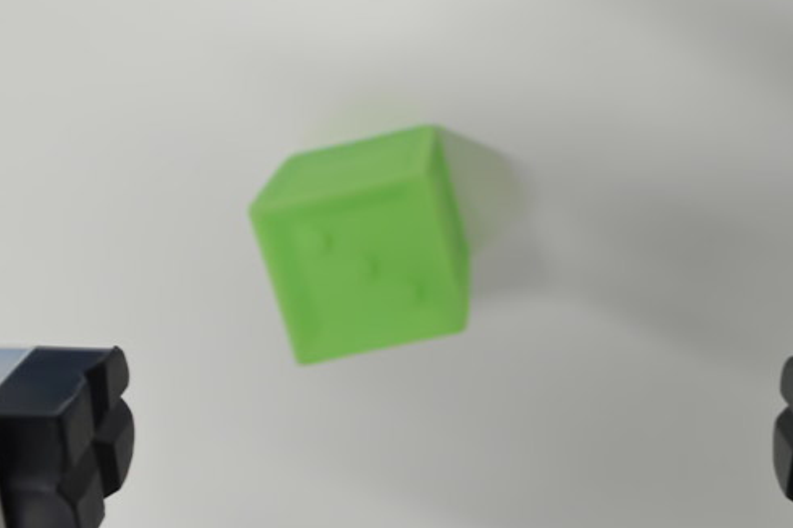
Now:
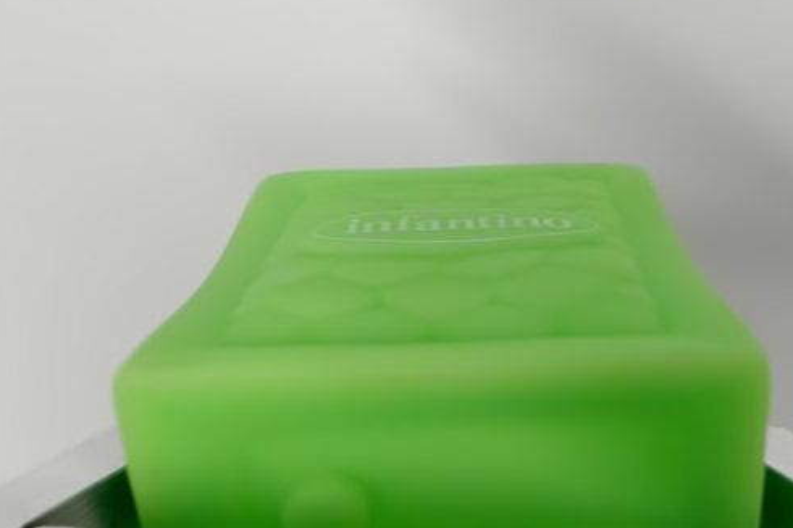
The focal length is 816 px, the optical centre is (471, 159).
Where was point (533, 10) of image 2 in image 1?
[422, 85]
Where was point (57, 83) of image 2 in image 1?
[28, 227]
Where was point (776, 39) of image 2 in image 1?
[648, 67]
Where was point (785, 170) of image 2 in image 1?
[686, 181]
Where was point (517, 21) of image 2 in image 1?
[410, 98]
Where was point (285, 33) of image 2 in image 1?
[209, 147]
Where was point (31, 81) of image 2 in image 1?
[6, 230]
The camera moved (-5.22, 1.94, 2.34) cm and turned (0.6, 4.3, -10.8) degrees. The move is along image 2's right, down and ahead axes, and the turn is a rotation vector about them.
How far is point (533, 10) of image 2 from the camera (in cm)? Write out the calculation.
Same point in image 1: (422, 85)
Lens distortion: small
Without the rotation = (422, 85) rotated by (-0.6, -4.3, 10.8) degrees = (375, 79)
Shift in x = 375 − 533 = -158 px
Pixels from centre = 375 − 471 = -96 px
Depth = (focal length × move right − pixels from centre × move ahead) / shift = (816 × (-5.22) − (-96) × 2.34) / (-158) = (-4259.52 − (-224.64)) / (-158) = -4034.88 / (-158) = 25.5 cm
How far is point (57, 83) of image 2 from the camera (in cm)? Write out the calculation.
Same point in image 1: (28, 227)
Lens distortion: small
Without the rotation = (28, 227) rotated by (-0.6, -4.3, 10.8) degrees = (-61, 145)
Shift in x = -61 − 57 = -118 px
Pixels from centre = -61 − 471 = -532 px
Depth = (focal length × move right − pixels from centre × move ahead) / shift = (816 × (-5.22) − (-532) × 2.34) / (-118) = (-4259.52 − (-1244.88)) / (-118) = -3014.64 / (-118) = 25.5 cm
